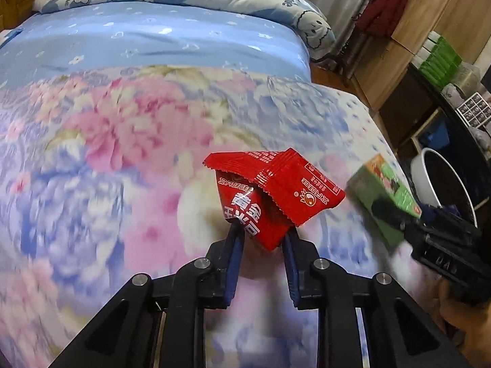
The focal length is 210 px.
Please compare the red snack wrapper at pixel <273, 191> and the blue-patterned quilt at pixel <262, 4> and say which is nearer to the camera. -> the red snack wrapper
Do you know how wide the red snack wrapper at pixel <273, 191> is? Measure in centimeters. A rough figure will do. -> about 6 centimeters
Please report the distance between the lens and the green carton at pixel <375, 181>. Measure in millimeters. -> about 175 millimeters
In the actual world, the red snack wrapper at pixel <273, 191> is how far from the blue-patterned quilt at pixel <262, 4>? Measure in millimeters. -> about 829 millimeters
